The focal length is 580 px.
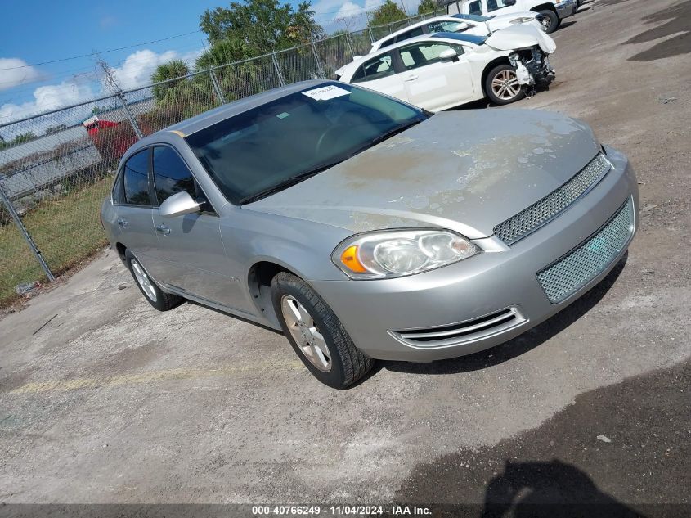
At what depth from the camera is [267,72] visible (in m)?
17.1

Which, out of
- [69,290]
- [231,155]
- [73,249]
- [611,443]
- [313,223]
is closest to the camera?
[611,443]

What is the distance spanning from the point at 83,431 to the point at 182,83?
1249cm

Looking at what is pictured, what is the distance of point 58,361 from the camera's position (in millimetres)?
5586

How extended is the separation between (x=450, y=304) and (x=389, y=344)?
0.41 meters

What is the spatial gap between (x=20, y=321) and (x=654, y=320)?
733cm

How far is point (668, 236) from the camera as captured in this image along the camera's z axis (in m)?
3.88

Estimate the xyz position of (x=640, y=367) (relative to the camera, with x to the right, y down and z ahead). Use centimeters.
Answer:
(142, 52, 279)

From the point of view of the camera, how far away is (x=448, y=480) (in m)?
2.53

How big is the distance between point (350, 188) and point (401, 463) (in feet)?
4.79

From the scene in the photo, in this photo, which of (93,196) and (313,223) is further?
(93,196)

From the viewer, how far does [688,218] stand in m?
4.00

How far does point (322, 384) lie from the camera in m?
3.58

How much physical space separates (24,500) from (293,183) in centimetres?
248

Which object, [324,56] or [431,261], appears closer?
[431,261]

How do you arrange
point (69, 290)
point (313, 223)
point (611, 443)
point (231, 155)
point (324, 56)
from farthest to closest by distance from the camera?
point (324, 56) > point (69, 290) > point (231, 155) > point (313, 223) > point (611, 443)

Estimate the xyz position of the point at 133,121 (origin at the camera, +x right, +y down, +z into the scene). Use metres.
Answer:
(-4.33, -2.81, 11.90)

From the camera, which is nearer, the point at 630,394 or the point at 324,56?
the point at 630,394

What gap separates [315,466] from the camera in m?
2.92

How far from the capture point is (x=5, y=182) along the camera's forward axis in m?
9.11

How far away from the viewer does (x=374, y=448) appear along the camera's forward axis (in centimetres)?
289

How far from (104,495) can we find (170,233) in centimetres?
187

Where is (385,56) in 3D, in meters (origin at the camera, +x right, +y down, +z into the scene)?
(0.72, -3.64, 10.48)
